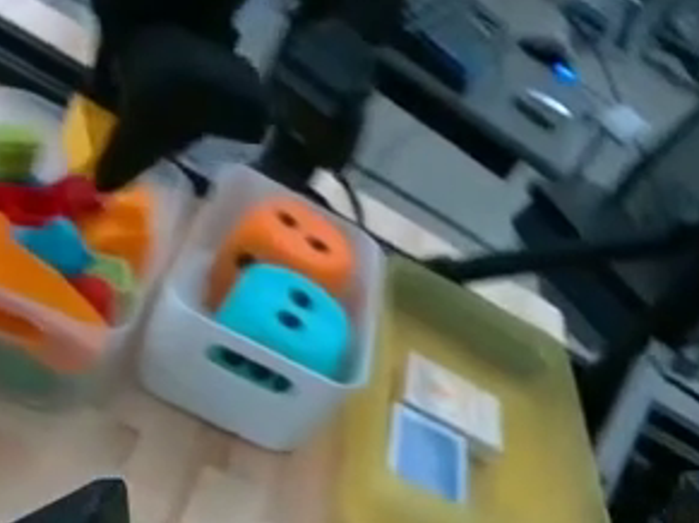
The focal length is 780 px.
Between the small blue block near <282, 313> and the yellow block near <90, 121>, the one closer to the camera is the yellow block.
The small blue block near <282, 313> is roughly 8 centimetres across.
